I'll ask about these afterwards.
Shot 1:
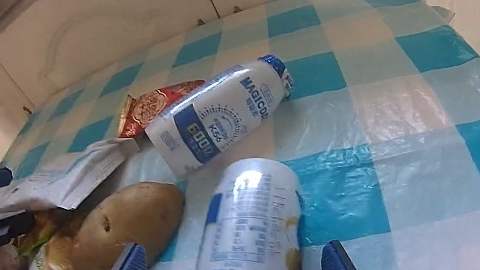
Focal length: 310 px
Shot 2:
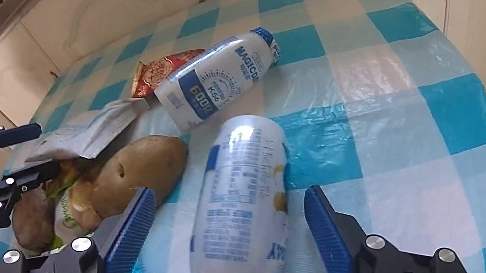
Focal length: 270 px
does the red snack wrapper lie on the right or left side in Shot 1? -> Left
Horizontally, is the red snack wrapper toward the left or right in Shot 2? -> Left
